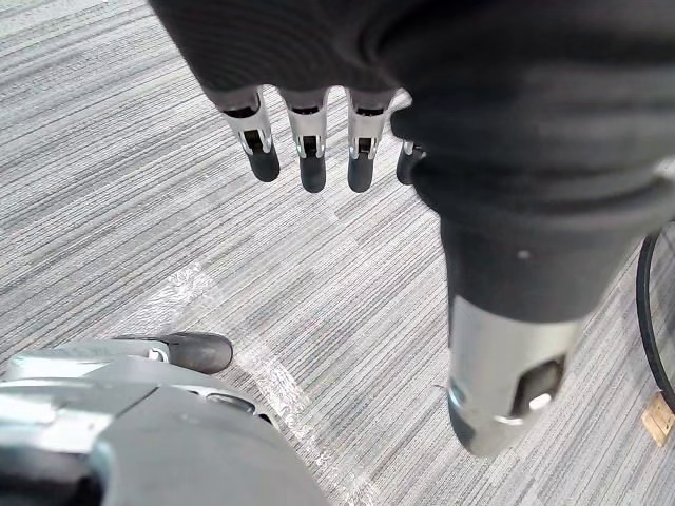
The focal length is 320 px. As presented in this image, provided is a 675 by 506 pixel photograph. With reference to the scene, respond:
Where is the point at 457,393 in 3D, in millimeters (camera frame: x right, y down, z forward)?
(29, 35, 85)

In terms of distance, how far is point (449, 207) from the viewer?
0.199 feet

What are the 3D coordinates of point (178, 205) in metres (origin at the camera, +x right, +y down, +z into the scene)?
(-0.273, -0.094, 0.521)

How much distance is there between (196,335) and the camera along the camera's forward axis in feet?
1.564

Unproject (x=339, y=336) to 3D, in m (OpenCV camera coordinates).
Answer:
(-0.013, 0.131, 0.565)

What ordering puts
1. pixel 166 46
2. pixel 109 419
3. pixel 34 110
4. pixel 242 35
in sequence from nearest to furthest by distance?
pixel 242 35 < pixel 109 419 < pixel 34 110 < pixel 166 46

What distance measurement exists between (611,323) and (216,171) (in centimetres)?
93.6

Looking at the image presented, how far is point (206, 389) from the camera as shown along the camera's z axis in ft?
0.694

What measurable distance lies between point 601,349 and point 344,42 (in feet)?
3.084

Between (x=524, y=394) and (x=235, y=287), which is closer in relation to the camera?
(x=524, y=394)

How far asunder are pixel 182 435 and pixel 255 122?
0.469 feet

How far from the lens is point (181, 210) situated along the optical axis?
0.521m

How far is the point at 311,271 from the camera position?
571mm

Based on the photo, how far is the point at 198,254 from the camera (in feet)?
1.702

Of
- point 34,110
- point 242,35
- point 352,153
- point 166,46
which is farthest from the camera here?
point 166,46

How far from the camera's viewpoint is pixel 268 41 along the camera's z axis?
0.217 ft

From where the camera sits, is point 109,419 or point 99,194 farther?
point 99,194

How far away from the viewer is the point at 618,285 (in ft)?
2.615

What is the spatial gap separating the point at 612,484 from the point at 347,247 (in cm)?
79.7

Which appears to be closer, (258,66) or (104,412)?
(258,66)

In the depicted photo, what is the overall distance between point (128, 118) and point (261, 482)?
0.593 meters

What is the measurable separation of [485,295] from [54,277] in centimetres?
59.5

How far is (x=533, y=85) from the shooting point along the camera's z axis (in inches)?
1.78
